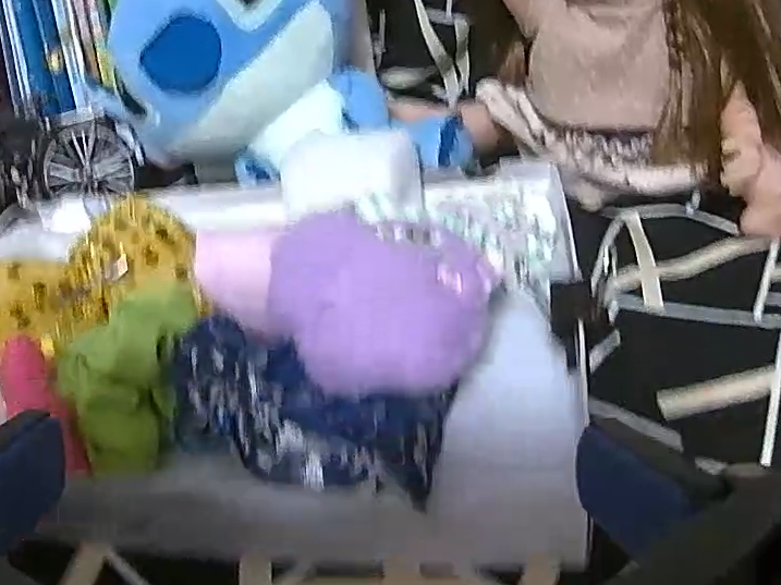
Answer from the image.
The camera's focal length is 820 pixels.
Q: Seen from the wrist camera, is moving the purple plush ball at pixel (377, 313) toward the blue alien plush at pixel (231, 33) a move to the right or to the left?
A: left
Q: Should the purple plush ball at pixel (377, 313) go down or up in the frame in order to reach the blue alien plush at pixel (231, 33)?
A: up
Q: Is the purple plush ball at pixel (377, 313) less wide than 0.11 metres?
A: Yep.
Q: Is the purple plush ball at pixel (377, 313) farther from the camera than the blue alien plush at pixel (231, 33)? Answer farther if so, closer if not.
A: closer
